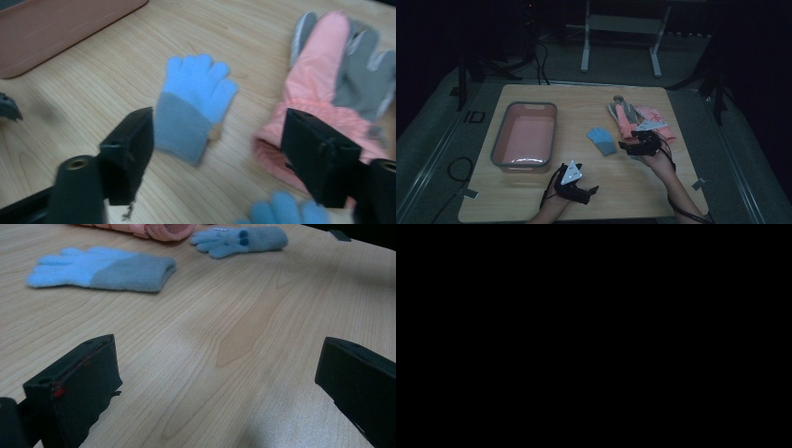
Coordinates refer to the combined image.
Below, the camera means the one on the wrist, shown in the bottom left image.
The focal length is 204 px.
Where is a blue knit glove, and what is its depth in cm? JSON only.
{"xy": [100, 268], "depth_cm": 19.7}
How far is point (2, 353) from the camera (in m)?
0.14
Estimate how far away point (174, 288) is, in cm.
20.5
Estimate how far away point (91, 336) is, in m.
0.15
